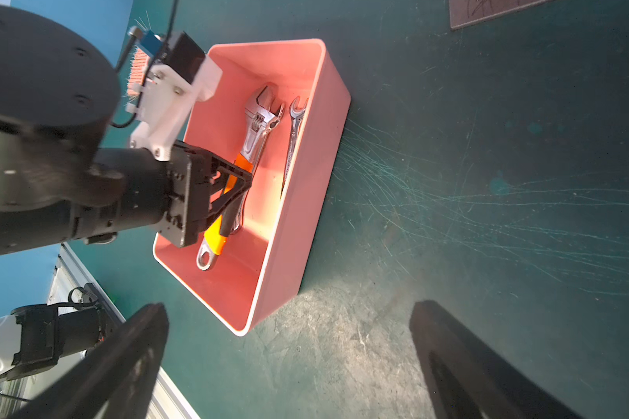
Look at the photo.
> Does the extended centerline of the gripper come within 20 millimeters of the adjustable wrench at [258, 122]?
No.
> Please report the distance between the lens and the adjustable wrench at [258, 122]. A rough figure will do.
326 millimeters.
